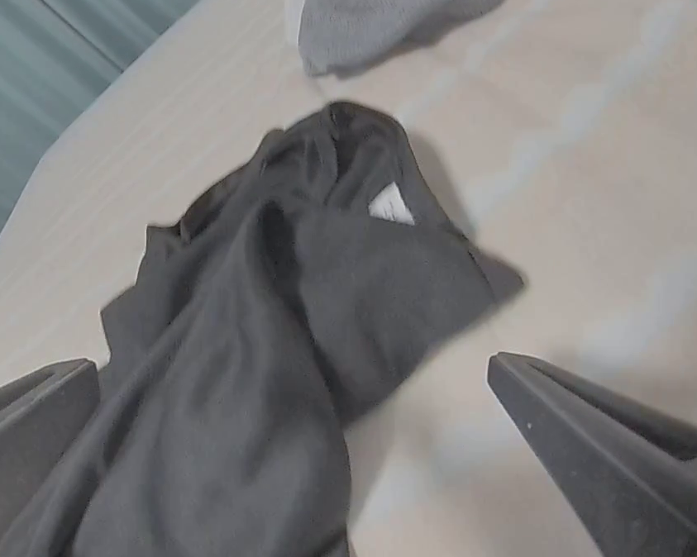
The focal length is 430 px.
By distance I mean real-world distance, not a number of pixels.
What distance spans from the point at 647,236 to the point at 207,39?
2.212ft

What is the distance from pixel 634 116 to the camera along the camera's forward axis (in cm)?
14.4

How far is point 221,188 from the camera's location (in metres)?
0.27

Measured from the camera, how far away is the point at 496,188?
0.561ft

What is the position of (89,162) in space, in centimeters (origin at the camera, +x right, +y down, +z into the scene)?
(-44.9, -18.2, 64.1)

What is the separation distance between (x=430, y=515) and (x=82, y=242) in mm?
458

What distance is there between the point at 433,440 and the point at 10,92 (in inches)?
73.67

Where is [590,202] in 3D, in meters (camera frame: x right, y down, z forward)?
(0.087, -0.023, 0.145)

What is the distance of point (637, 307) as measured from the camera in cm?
12.3

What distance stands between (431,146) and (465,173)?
0.092 feet

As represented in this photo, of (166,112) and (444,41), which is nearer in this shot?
(444,41)

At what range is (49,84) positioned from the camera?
1263mm

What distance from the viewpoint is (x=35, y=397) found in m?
0.07

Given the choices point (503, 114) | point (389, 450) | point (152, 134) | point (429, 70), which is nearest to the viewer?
point (389, 450)

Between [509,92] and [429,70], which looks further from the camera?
[429,70]

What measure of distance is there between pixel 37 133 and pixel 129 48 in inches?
22.74

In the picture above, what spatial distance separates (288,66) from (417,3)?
0.16 meters

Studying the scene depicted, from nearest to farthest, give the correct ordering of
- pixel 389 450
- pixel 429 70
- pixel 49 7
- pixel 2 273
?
pixel 389 450 < pixel 429 70 < pixel 2 273 < pixel 49 7

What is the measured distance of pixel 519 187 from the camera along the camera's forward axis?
0.540 ft

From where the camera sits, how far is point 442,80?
21.7 cm

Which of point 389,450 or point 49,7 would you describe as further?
point 49,7

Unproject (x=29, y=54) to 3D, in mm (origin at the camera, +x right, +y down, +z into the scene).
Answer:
(-1176, -761, 1152)

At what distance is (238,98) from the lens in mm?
371
